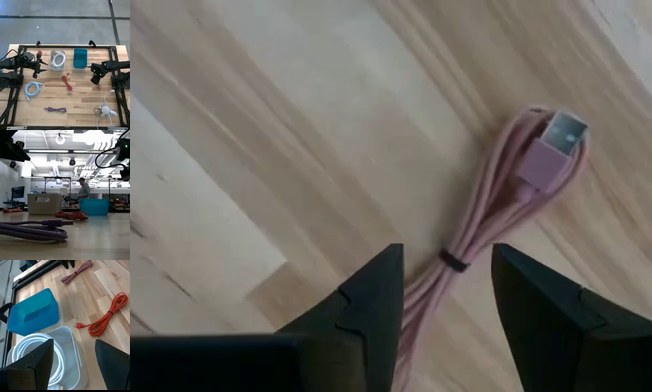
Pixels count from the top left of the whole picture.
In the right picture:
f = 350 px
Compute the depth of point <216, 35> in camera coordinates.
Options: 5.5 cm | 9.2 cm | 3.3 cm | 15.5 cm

15.5 cm

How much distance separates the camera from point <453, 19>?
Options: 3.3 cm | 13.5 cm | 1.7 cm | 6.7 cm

13.5 cm

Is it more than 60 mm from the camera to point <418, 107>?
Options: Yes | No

Yes

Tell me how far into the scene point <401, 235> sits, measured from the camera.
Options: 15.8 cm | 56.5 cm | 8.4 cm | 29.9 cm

15.8 cm

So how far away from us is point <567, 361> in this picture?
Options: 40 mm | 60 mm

60 mm

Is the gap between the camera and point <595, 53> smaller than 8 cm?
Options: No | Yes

No

